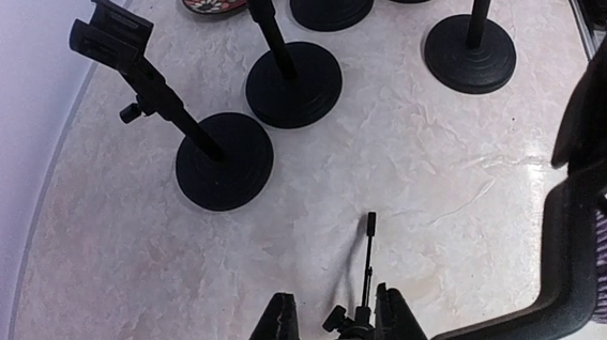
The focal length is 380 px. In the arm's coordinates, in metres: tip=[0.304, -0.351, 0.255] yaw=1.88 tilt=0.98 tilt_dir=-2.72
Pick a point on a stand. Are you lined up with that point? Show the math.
Stand: at (224, 164)
Going straight down, the gripper lands at: (381, 311)
Gap right in the picture ≈ -0.153 m
Gap up in the picture ≈ 0.149 m
Picture right, in the arm's axes = (cos(yaw), sin(yaw)) = (cos(1.88), sin(1.88)) = (-0.304, 0.953)
Picture up, in the arm's axes = (-sin(yaw), cos(yaw)) = (-0.953, -0.304)
Move = gap right × picture right + gap up × picture up = -0.153 × (-0.304, 0.953) + 0.149 × (-0.953, -0.304) = (-0.095, -0.191) m
Target = tip + move = (0.304, -0.351) + (-0.095, -0.191) = (0.209, -0.542) m
Length of the move = √((-0.095)² + (-0.191)²) = 0.213 m
Lined up (within 0.02 m)? 0.213 ≥ 0.02, so no
